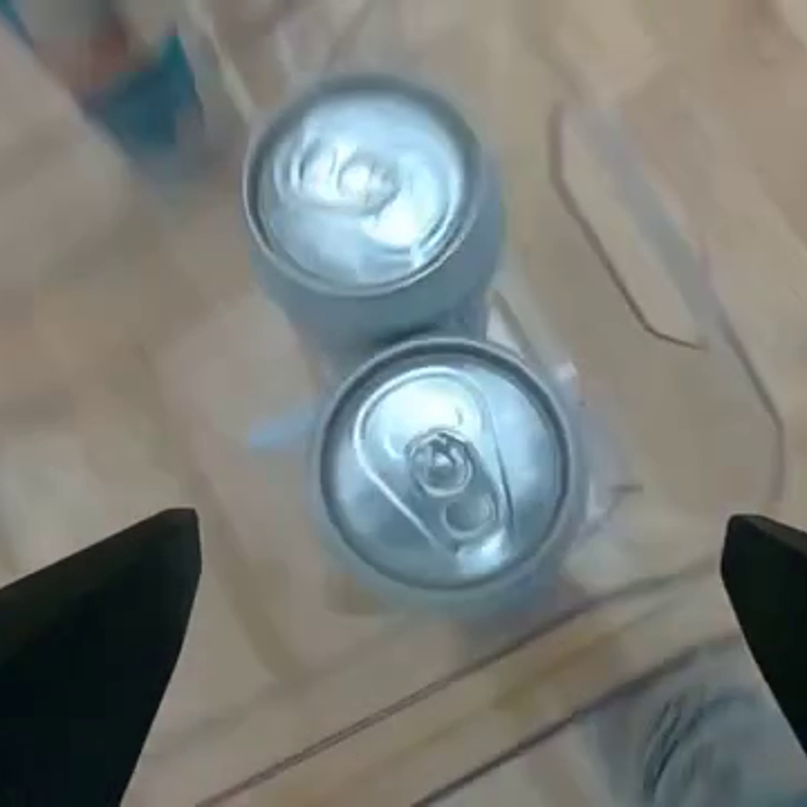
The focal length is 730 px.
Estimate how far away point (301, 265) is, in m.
0.16
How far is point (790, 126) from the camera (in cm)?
28.2
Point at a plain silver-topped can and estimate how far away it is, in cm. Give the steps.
Location: (370, 171)
Edge pixels: (337, 76), (406, 334)
Apparent size = sqrt((406 - 337)^2 + (334 - 76)^2) = 267 px
Real size ≈ 6.2 cm
Distance = focal length * real size / apparent size = 730 * 6.2 / 267 = 17.0 cm
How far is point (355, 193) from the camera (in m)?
0.16
